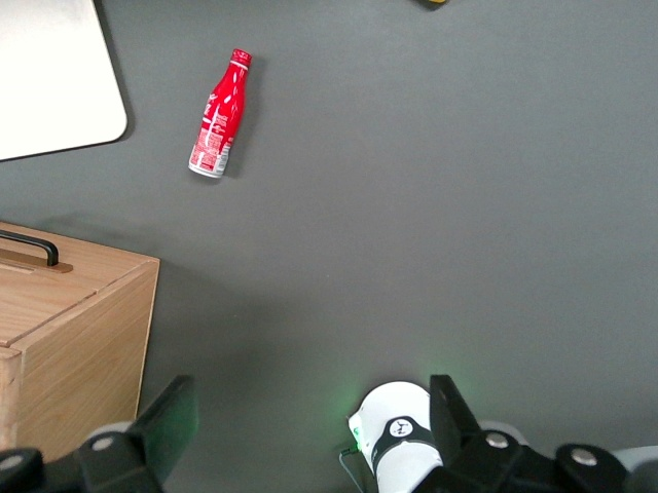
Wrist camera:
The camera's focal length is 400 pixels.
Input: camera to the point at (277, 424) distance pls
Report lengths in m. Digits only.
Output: 0.746
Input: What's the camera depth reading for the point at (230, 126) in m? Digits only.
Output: 0.590
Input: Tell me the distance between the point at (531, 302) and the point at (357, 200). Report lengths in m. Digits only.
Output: 0.362
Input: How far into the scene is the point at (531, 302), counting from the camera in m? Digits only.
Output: 0.702
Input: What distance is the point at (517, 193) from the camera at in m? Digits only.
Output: 0.654
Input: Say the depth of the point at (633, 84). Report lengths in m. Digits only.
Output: 0.615
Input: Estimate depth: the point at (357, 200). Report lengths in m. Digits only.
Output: 0.650
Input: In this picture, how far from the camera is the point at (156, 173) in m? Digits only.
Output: 0.630
